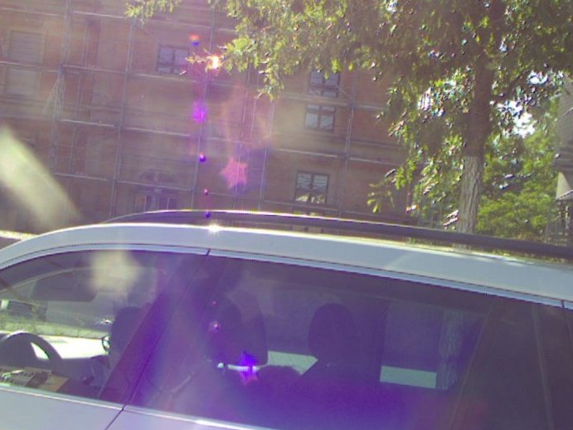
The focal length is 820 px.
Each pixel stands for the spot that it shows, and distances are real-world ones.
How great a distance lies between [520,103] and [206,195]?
27463mm

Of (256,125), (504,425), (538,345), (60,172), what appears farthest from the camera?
(256,125)

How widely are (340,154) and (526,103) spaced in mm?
27422

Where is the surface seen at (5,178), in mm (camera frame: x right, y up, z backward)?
(-8548, 1099, -24293)

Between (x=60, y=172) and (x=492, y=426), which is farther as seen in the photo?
(x=60, y=172)

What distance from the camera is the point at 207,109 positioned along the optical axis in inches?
1289

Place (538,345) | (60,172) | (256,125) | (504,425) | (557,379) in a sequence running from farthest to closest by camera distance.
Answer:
(256,125), (60,172), (504,425), (538,345), (557,379)

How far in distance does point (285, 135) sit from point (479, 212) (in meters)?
28.7

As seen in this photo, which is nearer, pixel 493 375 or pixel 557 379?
pixel 557 379

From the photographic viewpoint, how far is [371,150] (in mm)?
33832

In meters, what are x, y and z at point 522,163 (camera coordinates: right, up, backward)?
(1.55, 0.32, -5.65)

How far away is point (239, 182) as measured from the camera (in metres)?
33.4

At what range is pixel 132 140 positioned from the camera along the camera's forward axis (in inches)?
1274

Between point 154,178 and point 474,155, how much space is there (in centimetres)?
3440

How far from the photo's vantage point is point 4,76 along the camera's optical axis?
33036 millimetres

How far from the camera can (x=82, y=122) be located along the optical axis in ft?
103

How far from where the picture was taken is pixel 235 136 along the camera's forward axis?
32.7 m

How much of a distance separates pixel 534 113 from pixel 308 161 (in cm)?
2872

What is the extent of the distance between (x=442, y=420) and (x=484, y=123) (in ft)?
7.45

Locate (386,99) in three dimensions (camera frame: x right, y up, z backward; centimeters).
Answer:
(60, 68, -519)

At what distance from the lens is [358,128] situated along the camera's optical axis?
33927 millimetres

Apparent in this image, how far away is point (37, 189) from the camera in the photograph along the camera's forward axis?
28992mm

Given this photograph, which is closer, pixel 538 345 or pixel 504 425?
pixel 538 345
